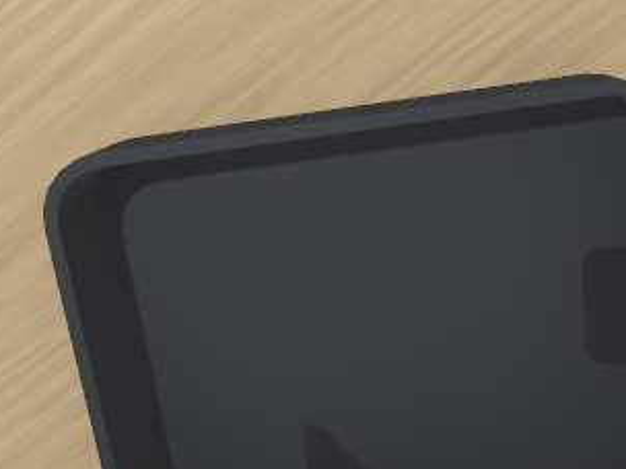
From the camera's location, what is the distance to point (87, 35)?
0.26m

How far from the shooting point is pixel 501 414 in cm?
26.7

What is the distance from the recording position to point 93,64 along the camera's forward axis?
0.858 ft

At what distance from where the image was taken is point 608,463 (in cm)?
26.7

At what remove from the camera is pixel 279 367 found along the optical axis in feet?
0.89

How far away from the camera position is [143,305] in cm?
27.0

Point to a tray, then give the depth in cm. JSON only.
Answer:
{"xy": [388, 332], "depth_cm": 26.5}
